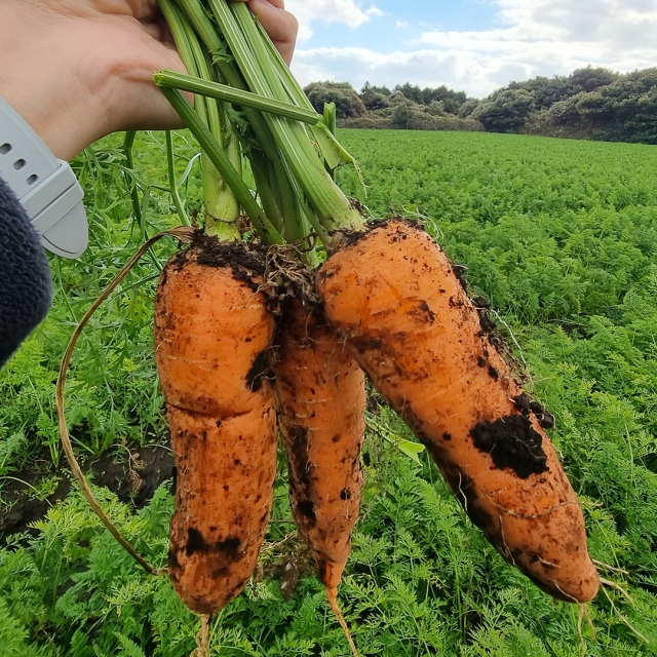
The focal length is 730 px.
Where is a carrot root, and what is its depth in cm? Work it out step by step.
Location: (217, 417)
Endpoints: (214, 241), (220, 608)
Size in the image = sqrt((220 - 214)^2 + (608 - 241)^2) = 367 px
True size ≈ 16.5 cm
Distance = focal length * true size / size in the image = 730 * 16.5 / 367 = 32.8 cm
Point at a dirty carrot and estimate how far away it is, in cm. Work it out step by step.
Location: (458, 399)
Endpoints: (356, 239), (587, 600)
Size in the image = sqrt((587 - 356)^2 + (600 - 239)^2) = 429 px
True size ≈ 18.5 cm
Distance = focal length * true size / size in the image = 730 * 18.5 / 429 = 31.5 cm
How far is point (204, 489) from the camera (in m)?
0.332
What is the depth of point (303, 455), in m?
0.372
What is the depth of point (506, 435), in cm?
31.0
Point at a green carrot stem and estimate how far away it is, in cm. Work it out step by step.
Location: (233, 97)
Endpoints: (153, 76), (319, 119)
Size in the image = sqrt((319 - 153)^2 + (119 - 76)^2) = 171 px
True size ≈ 6.7 cm
Distance = focal length * true size / size in the image = 730 * 6.7 / 171 = 28.6 cm
